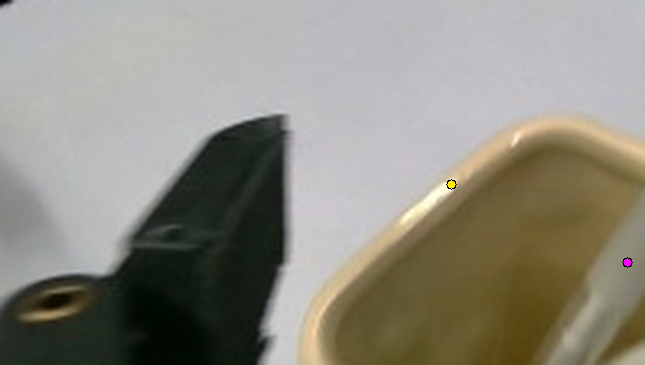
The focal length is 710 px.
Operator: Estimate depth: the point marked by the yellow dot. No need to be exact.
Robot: Around 145 mm
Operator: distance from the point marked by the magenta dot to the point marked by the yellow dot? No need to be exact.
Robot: Around 39 mm
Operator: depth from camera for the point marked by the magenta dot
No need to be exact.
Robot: Around 139 mm
